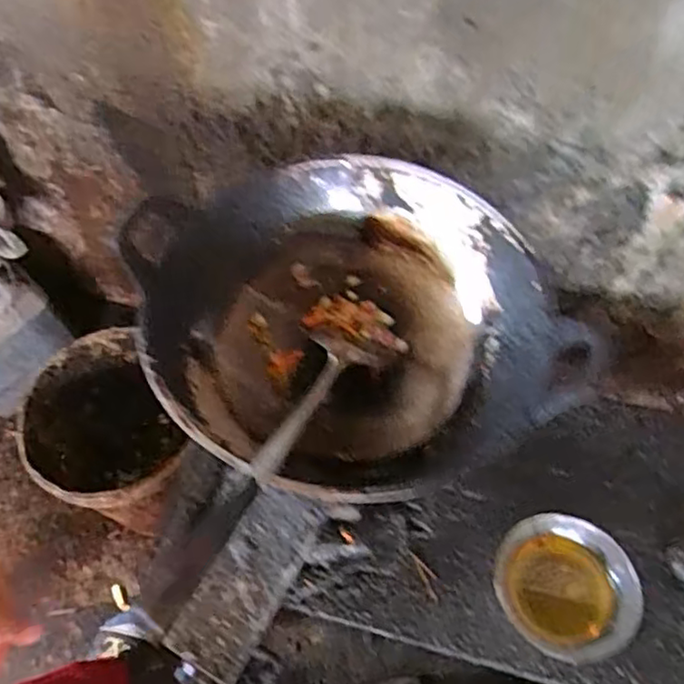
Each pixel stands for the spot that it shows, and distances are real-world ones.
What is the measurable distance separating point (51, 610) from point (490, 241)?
1.167m

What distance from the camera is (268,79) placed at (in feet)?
3.197

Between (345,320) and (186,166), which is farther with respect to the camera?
(186,166)

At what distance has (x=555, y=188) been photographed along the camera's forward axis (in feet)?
3.415

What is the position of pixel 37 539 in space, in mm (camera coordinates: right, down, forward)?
(-662, 429, 1420)

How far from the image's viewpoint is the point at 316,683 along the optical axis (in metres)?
1.252

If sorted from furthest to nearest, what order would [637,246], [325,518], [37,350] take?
[37,350]
[637,246]
[325,518]

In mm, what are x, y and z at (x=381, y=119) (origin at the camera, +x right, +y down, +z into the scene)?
(61, -343, 1007)

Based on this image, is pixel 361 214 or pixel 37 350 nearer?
pixel 361 214

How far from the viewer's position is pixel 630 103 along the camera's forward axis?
2.902 ft

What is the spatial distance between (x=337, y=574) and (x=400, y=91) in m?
0.676

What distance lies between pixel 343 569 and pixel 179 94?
77.6 centimetres

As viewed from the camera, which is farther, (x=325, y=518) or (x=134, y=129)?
(x=134, y=129)

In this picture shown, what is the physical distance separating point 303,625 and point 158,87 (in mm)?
1052

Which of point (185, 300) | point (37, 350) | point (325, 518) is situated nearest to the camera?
point (325, 518)

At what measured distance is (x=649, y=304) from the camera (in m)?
1.273

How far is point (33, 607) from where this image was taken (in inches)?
53.21

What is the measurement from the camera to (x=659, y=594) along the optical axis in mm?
848

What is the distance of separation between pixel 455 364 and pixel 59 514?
3.475 feet

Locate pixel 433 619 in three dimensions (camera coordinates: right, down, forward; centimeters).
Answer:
(11.4, 34.6, 81.5)

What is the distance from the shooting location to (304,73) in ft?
3.111

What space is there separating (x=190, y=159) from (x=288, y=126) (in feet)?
0.760

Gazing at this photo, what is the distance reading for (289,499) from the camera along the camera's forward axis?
788mm
